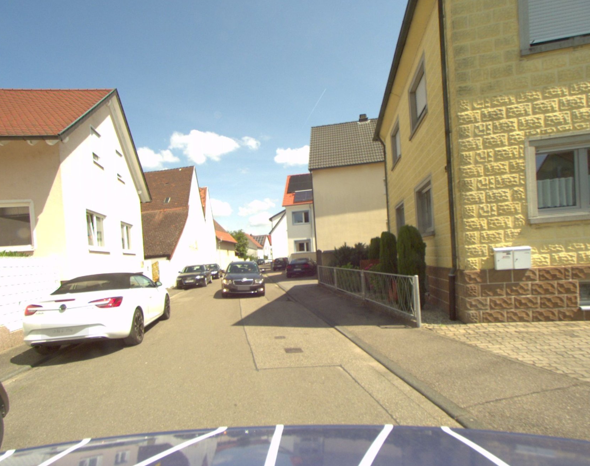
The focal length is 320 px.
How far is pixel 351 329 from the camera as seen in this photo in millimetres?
6942

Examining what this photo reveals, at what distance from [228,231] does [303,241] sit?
1074 inches

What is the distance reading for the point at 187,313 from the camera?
407 inches

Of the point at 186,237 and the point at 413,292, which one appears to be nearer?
the point at 413,292

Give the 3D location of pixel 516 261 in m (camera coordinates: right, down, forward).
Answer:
(3.73, 0.50, 5.62)

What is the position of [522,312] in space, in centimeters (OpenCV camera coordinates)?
(386, 138, 558)

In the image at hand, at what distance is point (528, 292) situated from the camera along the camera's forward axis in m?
5.60

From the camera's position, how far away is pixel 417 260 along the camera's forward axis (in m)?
7.35

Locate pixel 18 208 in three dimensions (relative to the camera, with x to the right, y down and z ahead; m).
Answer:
(-7.66, -0.67, 8.65)

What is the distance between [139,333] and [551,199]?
817 cm

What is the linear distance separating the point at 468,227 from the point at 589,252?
189 centimetres

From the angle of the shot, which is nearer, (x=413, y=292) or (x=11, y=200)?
(x=413, y=292)

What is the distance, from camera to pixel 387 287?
1027 cm

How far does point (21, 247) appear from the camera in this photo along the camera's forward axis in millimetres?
9817

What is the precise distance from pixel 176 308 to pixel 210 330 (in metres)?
4.92

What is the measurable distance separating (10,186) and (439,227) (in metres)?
11.1

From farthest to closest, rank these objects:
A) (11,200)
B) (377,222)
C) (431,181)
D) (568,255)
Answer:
(377,222), (11,200), (431,181), (568,255)

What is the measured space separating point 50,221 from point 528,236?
36.6 ft

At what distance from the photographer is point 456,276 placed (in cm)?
609

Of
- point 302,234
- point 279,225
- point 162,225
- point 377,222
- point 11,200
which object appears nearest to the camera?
point 11,200

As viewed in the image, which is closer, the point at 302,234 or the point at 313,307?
the point at 313,307

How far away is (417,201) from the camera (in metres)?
9.47

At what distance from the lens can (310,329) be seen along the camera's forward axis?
24.2 feet
